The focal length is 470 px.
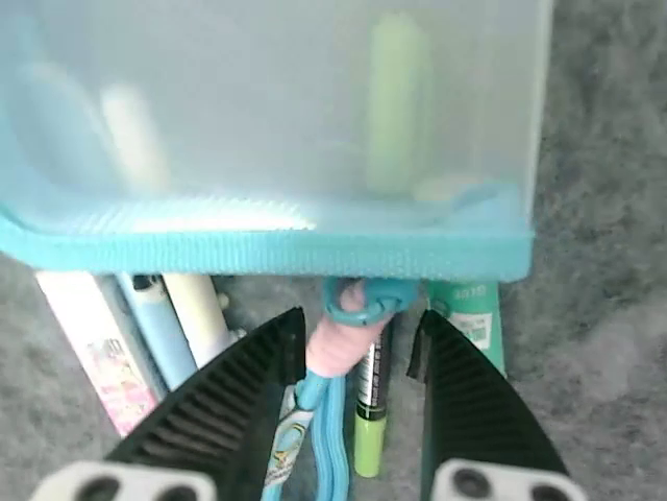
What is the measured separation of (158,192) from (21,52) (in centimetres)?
5.0

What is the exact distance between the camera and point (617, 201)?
0.132 metres

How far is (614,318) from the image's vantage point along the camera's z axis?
0.145 metres

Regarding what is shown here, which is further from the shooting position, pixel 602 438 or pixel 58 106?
pixel 602 438

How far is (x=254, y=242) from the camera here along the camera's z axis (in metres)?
0.113

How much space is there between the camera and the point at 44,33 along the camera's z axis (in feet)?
0.406

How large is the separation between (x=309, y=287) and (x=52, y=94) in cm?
9.0

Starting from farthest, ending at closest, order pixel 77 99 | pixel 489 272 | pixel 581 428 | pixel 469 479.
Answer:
pixel 581 428 > pixel 77 99 > pixel 489 272 > pixel 469 479

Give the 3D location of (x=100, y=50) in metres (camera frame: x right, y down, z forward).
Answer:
(-0.064, -0.053, 0.125)

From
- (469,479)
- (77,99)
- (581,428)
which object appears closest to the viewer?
(469,479)

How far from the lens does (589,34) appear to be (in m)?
0.118

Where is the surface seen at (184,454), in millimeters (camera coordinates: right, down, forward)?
(-27, 35, 81)

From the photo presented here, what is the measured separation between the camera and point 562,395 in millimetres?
156

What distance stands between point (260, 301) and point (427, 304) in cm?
5.3

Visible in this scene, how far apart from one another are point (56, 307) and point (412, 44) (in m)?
0.124

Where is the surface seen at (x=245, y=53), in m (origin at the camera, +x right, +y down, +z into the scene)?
(-0.025, -0.051, 0.123)

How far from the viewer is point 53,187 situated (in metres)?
0.139

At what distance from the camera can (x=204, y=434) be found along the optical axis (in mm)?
86

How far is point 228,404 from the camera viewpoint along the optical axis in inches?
3.72

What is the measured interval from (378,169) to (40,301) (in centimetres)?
11.6

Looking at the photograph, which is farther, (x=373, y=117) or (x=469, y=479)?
(x=373, y=117)

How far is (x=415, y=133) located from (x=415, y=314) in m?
0.056

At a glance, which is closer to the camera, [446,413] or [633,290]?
[446,413]
